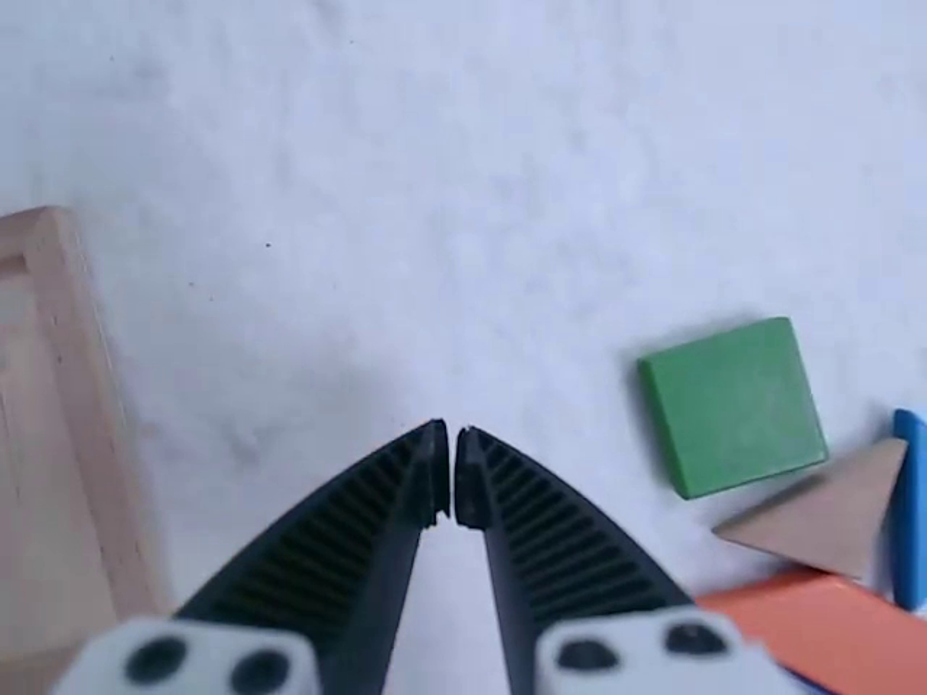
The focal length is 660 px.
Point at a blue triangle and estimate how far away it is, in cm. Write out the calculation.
Position in the image: (908, 503)
Edges: (908, 411), (908, 608)
Apparent size = 608 - 411 = 197 px
Physical size: about 5.0 cm
Distance from the camera = focal length * physical size / apparent size = 660 * 5.0 / 197 = 16.8 cm
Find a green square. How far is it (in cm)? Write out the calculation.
Position in the image: (729, 394)
Edges: (656, 430), (809, 386)
Apparent size = sqrt((809 - 656)^2 + (430 - 386)^2) = 159 px
Physical size: about 3.8 cm
Distance from the camera = focal length * physical size / apparent size = 660 * 3.8 / 159 = 15.8 cm
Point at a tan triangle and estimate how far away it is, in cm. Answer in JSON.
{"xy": [821, 524], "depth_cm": 16.5}
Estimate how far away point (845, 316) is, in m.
0.169
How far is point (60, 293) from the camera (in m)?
0.176
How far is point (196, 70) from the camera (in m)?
0.176
